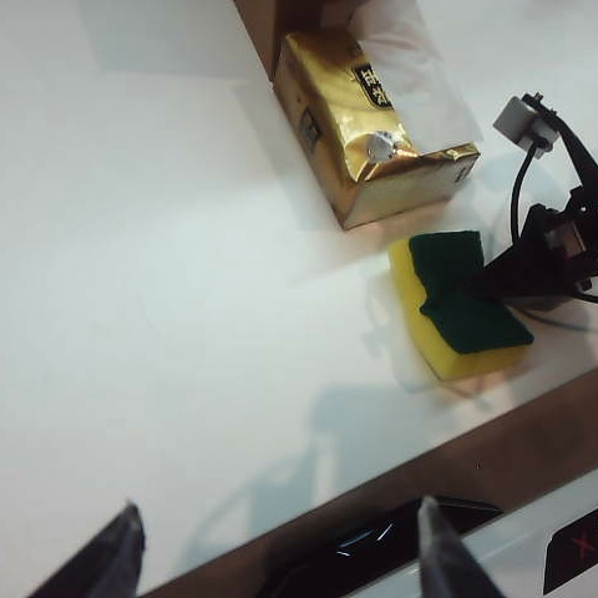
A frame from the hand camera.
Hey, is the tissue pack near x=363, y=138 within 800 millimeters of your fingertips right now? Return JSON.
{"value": true}
